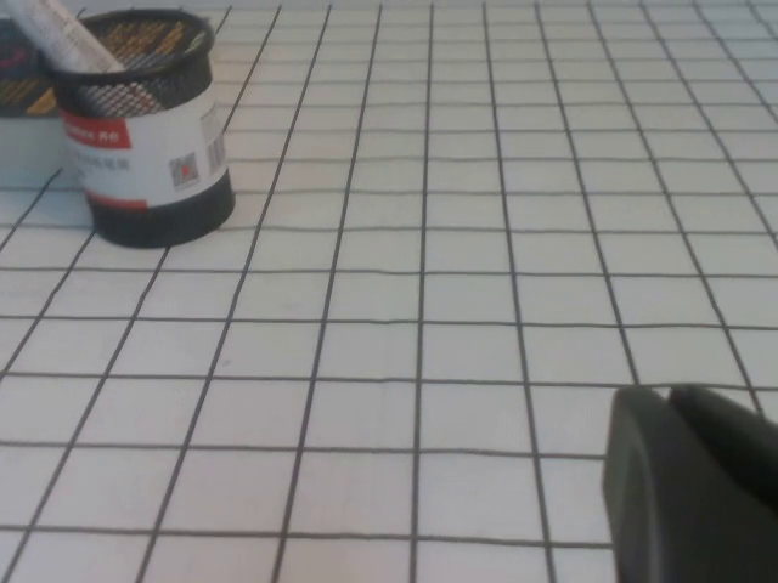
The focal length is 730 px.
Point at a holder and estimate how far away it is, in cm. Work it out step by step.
Position in the image: (144, 122)
Opposite edges: (67, 139), (216, 119)
Apparent size = sqrt((216 - 67)**2 + (139 - 119)**2) = 150 px
True size ~ 7.7 cm
Depth = focal length * true size / apparent size = 730 * 7.7 / 150 = 37.5 cm
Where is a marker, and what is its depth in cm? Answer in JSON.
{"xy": [67, 34], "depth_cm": 38.0}
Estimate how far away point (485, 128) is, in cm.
51.2
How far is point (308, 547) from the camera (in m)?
0.27
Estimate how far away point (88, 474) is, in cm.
29.8
